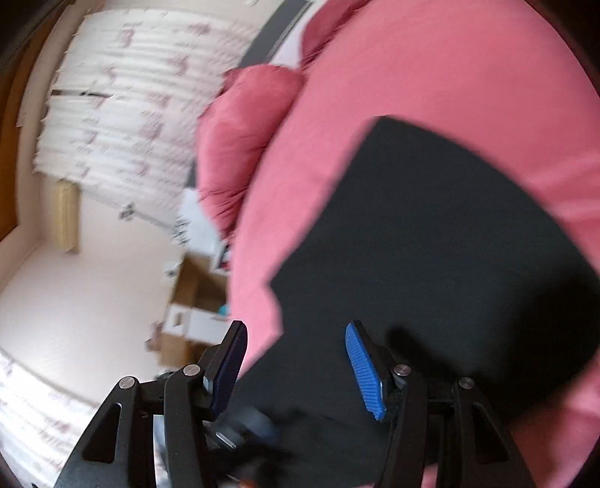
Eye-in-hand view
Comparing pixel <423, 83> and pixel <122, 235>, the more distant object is pixel <122, 235>.
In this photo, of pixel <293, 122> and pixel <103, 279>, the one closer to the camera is pixel <293, 122>.
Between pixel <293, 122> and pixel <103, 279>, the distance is 8.3 ft.
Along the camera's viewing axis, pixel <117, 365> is 4.6 ft out.
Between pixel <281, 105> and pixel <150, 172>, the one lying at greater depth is pixel <150, 172>.
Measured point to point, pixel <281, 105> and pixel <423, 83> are 2.5 ft apart.
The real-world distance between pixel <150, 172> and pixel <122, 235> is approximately 2.5 ft.
